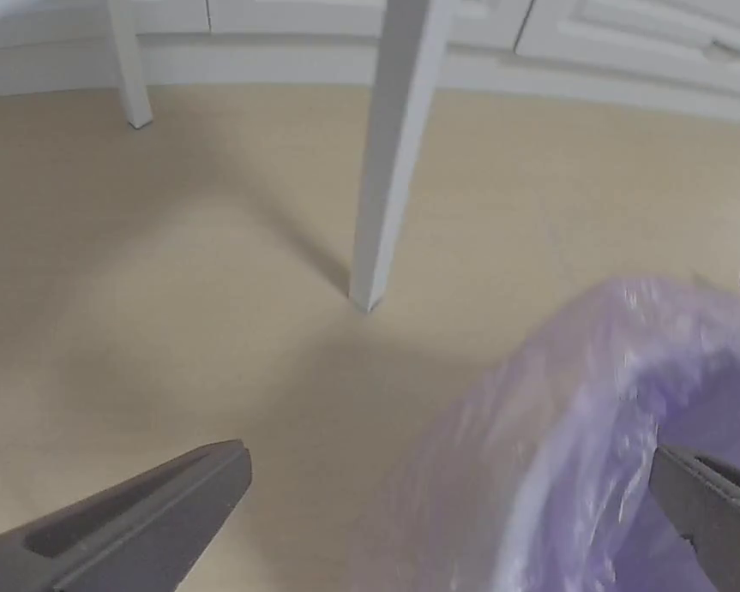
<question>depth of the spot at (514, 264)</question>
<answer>The depth is 469 mm.</answer>
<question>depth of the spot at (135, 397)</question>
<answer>The depth is 370 mm.</answer>
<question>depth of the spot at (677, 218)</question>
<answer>The depth is 527 mm.</answer>
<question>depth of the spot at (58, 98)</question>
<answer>The depth is 520 mm.</answer>
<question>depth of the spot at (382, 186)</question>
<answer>The depth is 273 mm.</answer>
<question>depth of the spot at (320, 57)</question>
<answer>The depth is 541 mm.</answer>
